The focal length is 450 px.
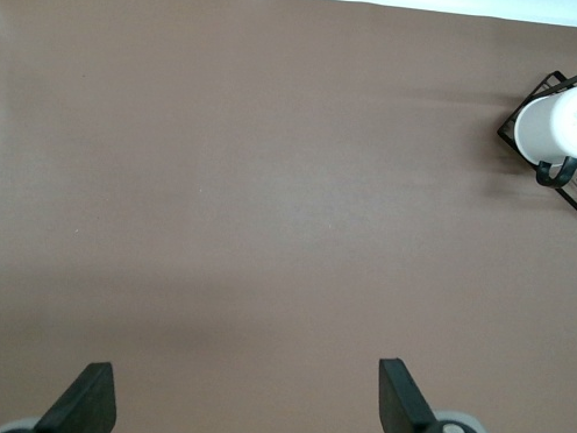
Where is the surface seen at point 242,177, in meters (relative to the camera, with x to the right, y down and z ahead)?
(-0.066, -0.056, 0.645)

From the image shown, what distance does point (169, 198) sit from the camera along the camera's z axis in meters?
0.639

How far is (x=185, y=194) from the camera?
2.100 ft

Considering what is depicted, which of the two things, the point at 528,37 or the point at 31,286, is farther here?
the point at 528,37

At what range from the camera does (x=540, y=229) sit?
66.8 cm

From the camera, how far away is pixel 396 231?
2.153 feet

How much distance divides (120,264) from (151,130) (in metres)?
0.196

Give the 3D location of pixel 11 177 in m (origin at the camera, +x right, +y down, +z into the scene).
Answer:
(-0.395, -0.055, 0.626)

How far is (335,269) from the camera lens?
65.1 centimetres

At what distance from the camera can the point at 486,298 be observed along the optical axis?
0.662m

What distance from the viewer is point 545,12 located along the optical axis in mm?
677

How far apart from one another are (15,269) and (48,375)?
156 mm

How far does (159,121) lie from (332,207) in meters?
0.277

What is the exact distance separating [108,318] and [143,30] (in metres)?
0.416

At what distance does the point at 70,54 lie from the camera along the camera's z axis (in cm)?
63.3

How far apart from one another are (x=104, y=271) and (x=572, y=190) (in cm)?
69.2

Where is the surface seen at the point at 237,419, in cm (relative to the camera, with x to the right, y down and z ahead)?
(-7.2, 28.7, 64.0)

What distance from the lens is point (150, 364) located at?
2.079 feet

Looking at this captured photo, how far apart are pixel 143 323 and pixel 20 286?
181 millimetres
